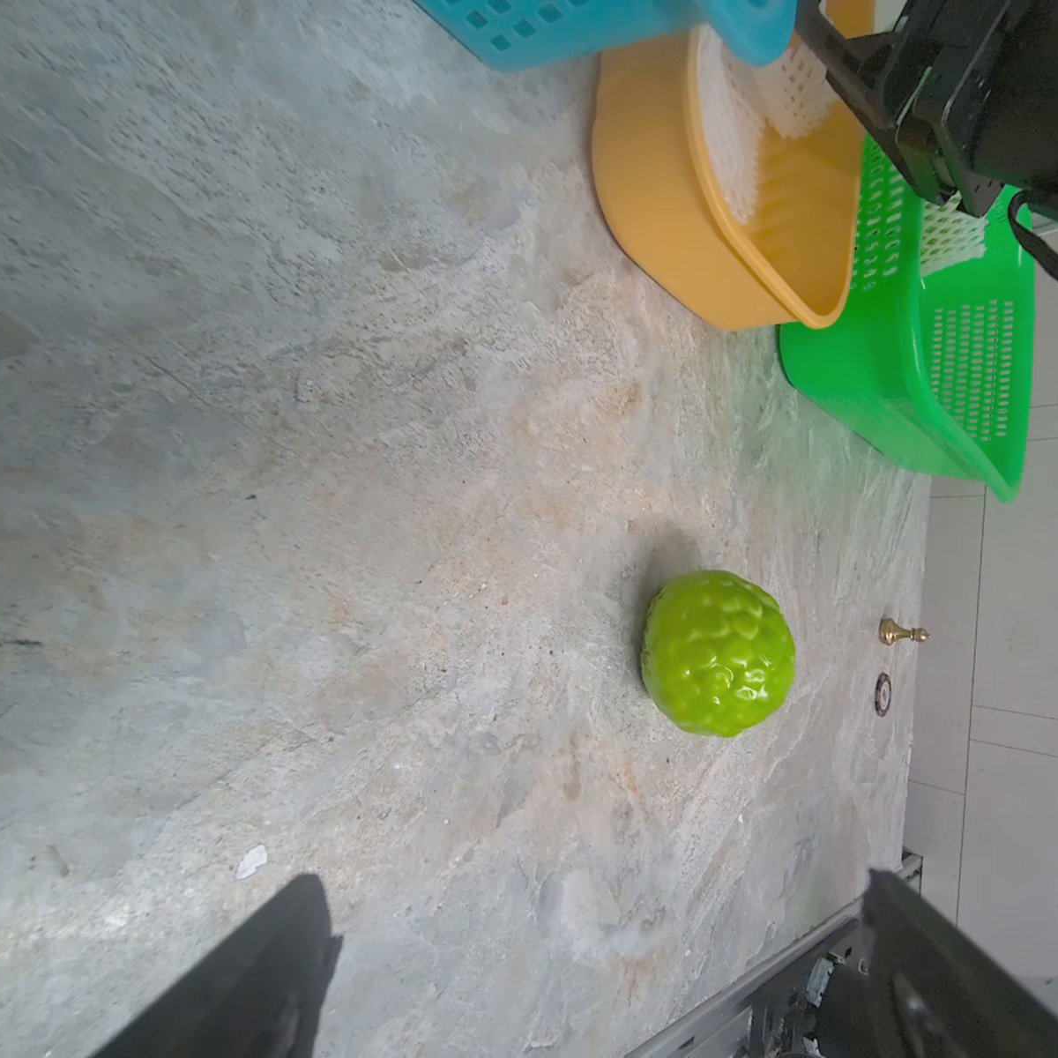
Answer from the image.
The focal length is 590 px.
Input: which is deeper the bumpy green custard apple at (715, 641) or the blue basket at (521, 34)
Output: the bumpy green custard apple
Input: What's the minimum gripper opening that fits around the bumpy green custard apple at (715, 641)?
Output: 69 mm
